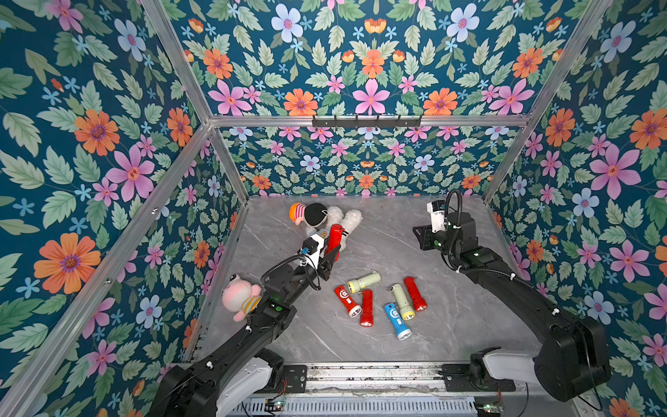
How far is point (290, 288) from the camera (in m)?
0.634
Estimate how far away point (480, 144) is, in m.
1.050
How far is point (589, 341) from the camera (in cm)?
41.4
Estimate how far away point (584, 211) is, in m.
0.755
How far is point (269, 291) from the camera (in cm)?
57.2
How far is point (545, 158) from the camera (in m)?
0.899
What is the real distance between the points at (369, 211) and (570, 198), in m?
0.712
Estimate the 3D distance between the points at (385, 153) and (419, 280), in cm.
53.4
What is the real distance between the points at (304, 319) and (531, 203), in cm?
94.9
